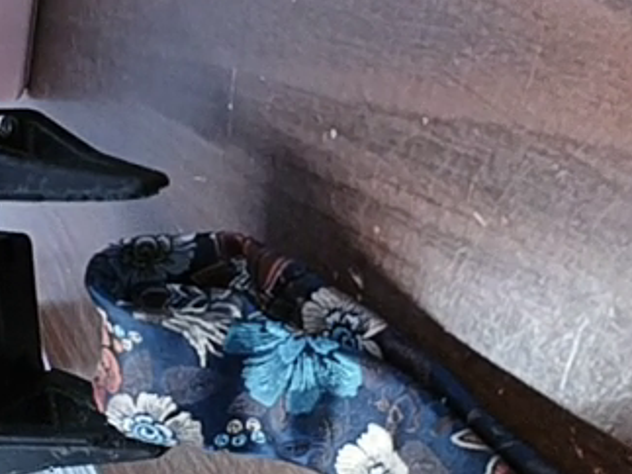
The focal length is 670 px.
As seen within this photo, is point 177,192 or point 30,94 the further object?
point 30,94

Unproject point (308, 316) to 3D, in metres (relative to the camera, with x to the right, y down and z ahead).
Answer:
(-0.001, 0.015, 0.127)

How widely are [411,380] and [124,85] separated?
0.585 feet

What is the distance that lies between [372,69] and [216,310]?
0.055 metres

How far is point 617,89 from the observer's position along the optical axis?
0.082 m

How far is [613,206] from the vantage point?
85 millimetres

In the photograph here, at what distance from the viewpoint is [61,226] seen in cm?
35.1

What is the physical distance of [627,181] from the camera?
3.25 inches

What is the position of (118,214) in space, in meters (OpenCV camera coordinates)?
(-0.079, -0.009, 0.259)

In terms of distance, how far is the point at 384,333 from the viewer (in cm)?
11.9

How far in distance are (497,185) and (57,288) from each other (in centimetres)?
33.2

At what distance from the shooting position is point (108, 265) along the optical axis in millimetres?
140

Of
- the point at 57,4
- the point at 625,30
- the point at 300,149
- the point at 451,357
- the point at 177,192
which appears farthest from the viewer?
the point at 57,4

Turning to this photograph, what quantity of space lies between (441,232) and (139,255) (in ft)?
0.221

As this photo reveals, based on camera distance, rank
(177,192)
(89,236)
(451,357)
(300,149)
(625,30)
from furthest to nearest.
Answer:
(89,236) > (177,192) > (300,149) > (451,357) > (625,30)

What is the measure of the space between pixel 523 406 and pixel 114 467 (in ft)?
0.901

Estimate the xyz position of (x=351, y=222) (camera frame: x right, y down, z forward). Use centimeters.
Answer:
(0.7, -0.3, 13.4)

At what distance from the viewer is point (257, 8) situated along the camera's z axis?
156 millimetres

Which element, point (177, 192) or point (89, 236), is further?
point (89, 236)

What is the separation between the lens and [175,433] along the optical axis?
127 mm

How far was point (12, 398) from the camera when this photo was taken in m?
0.195

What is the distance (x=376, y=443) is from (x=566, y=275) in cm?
4.4

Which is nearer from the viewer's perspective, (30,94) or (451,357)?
(451,357)
